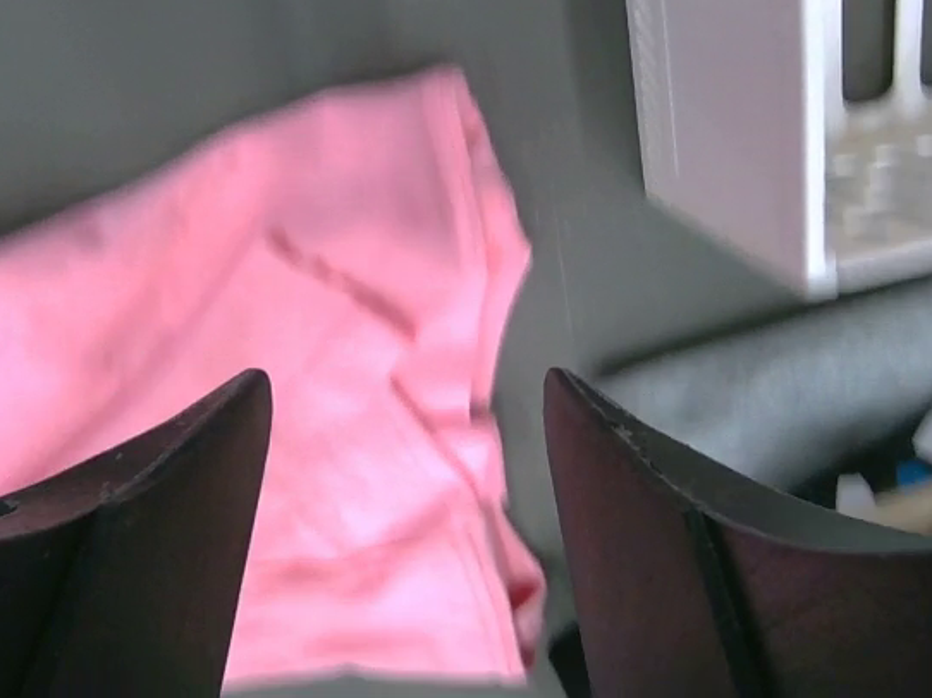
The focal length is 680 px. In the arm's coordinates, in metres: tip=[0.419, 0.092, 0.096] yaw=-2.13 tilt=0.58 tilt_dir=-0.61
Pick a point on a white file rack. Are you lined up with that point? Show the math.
White file rack: at (733, 45)
Spot straight below the gripper: (402, 285)
Offset right in the image: about 0.069 m
Offset up in the image: about 0.072 m
Image right, in the arm's axes = (cos(yaw), sin(yaw)) = (cos(-2.13), sin(-2.13)) = (-0.531, -0.848)
Image up, in the arm's axes = (-sin(yaw), cos(yaw)) = (0.848, -0.531)
Move = offset right * image right + offset up * image up = 0.069 * (-0.531, -0.848) + 0.072 * (0.848, -0.531) = (0.024, -0.097) m
Target = tip + move = (0.419, 0.092) + (0.024, -0.097) = (0.443, -0.005) m
Distance to move = sqrt(0.024^2 + (-0.097)^2) = 0.100 m
Lined up (within 0.02 m)? 0.100 >= 0.02, so no
